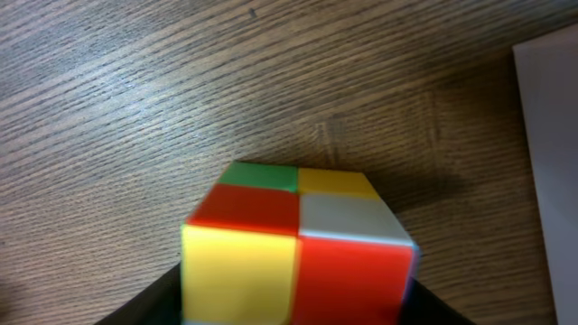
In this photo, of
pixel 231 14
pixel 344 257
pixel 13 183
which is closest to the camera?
pixel 344 257

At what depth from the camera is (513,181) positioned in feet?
0.35

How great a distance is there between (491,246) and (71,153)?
16.8cm

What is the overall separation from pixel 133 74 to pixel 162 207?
5.1 cm

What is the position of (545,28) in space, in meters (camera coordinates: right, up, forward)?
(0.081, 0.043, 0.092)

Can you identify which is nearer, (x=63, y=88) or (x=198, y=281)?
(x=198, y=281)

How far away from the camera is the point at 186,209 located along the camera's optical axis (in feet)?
0.38

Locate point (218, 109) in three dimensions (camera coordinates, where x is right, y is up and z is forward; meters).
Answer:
(-0.025, 0.019, 0.104)

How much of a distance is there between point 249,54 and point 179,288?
74 mm

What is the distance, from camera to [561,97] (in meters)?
0.08

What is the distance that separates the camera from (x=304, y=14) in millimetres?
95

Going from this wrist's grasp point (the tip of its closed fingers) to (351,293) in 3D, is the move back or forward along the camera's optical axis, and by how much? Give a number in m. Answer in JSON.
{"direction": "back", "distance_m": 0.031}

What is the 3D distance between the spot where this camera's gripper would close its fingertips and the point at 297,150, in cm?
4.0

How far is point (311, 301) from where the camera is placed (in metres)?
0.07

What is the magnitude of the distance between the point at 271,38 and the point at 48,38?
78 millimetres

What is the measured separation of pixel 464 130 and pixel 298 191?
0.07 meters

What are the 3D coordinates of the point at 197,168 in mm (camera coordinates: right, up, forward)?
(-35, -2, 111)

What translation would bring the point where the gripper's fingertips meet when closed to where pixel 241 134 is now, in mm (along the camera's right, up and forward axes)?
(-16, 44, 11)

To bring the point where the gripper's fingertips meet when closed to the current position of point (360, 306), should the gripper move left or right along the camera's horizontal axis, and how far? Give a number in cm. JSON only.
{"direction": "right", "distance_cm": 1.7}

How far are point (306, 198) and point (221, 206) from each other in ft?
0.08

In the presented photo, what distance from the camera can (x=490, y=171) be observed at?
0.347ft

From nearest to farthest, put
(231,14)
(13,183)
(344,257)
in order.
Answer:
(344,257), (231,14), (13,183)

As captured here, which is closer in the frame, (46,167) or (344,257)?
(344,257)

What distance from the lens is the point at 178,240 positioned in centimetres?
12.0

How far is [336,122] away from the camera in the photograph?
0.340 feet

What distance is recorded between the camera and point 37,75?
4.10 inches
